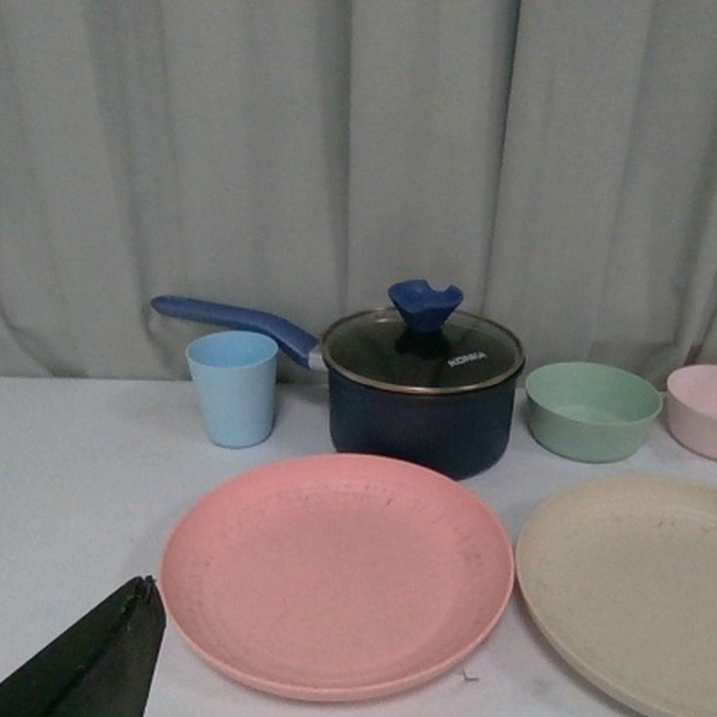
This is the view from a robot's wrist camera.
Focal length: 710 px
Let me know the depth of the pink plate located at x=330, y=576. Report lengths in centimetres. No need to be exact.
About 47 cm.

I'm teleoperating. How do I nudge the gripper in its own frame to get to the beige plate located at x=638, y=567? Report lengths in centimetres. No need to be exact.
Right: 17 cm, down: 25 cm, forward: 30 cm.

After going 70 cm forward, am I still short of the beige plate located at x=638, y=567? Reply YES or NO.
NO.

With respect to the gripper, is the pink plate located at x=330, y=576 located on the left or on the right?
Left.

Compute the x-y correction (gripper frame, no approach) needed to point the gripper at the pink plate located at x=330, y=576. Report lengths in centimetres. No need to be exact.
Left: 4 cm, down: 25 cm.

